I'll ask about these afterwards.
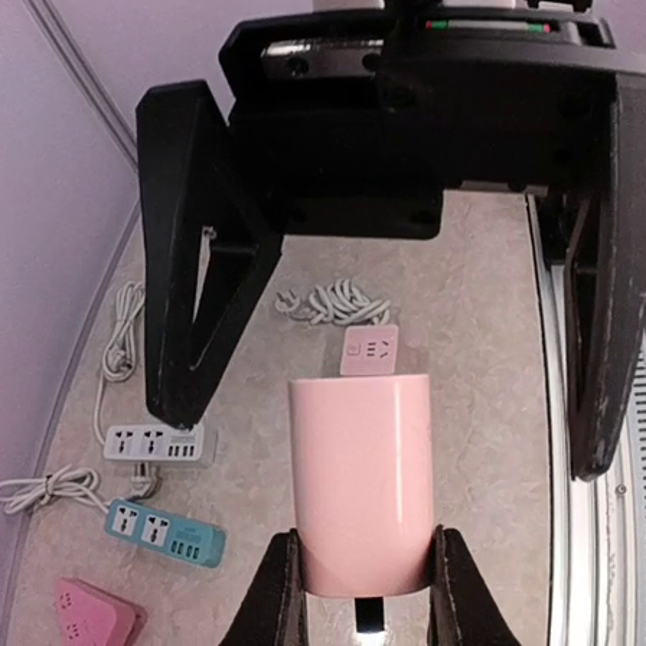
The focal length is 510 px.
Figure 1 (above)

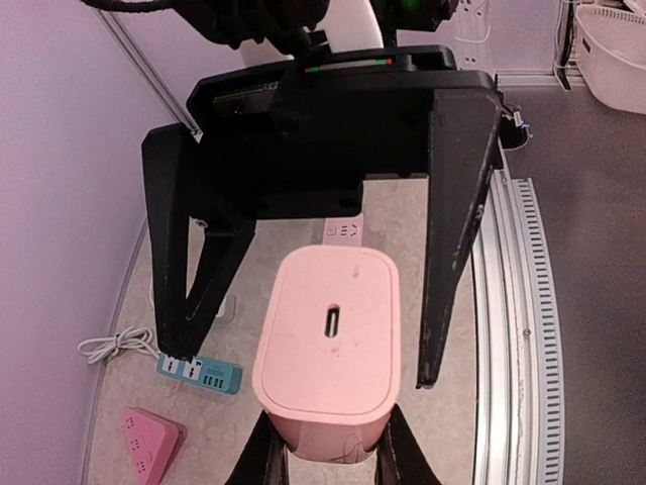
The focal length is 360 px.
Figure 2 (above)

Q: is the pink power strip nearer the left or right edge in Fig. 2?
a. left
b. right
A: a
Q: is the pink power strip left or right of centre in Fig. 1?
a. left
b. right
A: a
